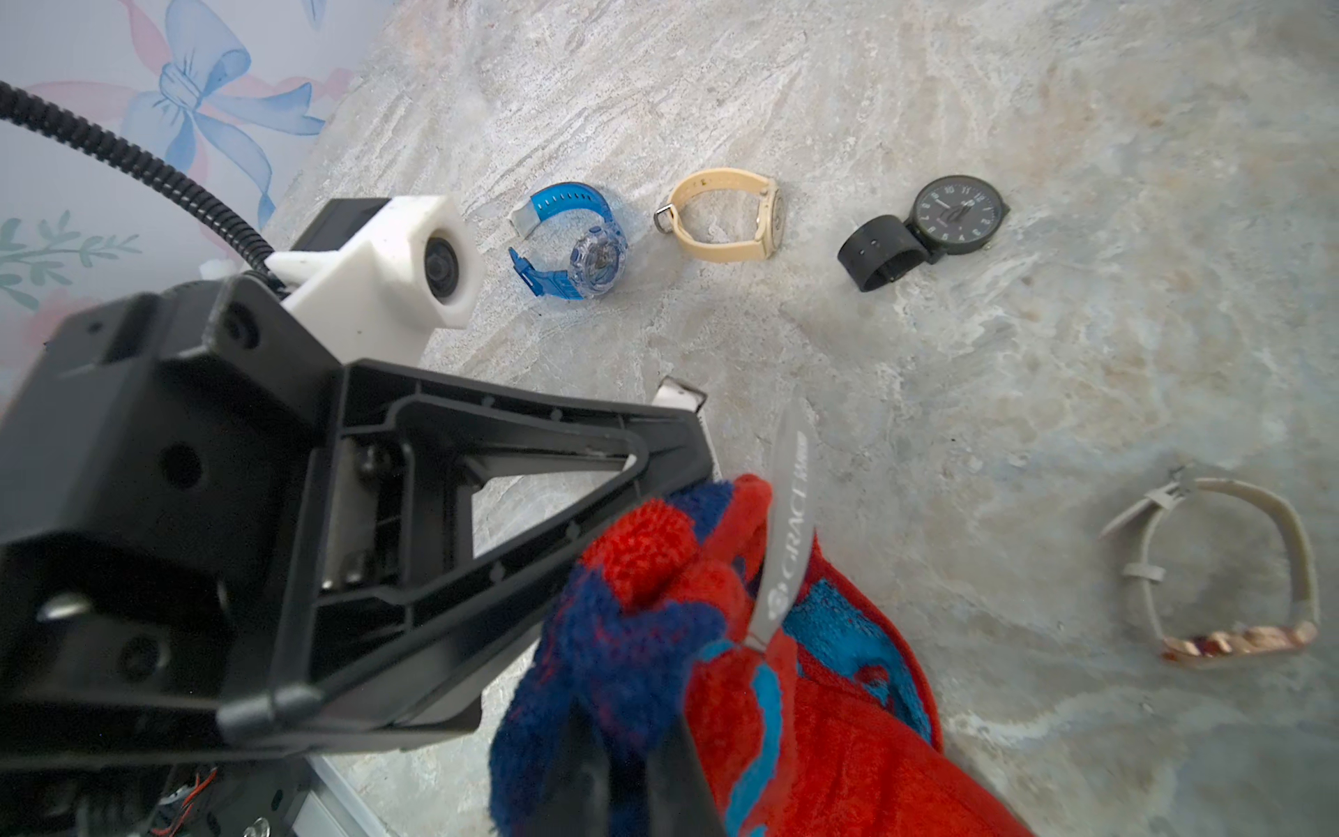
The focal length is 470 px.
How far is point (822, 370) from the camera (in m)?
0.245
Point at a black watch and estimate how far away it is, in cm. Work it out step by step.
Position in the image: (959, 207)
Opposite edges: (852, 279), (996, 190)
Span in pixels = √((996 - 852)² + (279 - 190)²) = 169 px
Real span ≈ 8.7 cm
Depth = focal length · real span / span in pixels = 470 · 8.7 / 169 = 24.2 cm
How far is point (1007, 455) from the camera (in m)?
0.209
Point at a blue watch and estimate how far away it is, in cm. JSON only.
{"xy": [593, 271], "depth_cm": 28.2}
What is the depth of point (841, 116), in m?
0.282
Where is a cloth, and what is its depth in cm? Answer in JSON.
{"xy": [811, 719], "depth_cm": 19.1}
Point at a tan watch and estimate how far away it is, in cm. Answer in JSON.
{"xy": [718, 178], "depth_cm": 28.4}
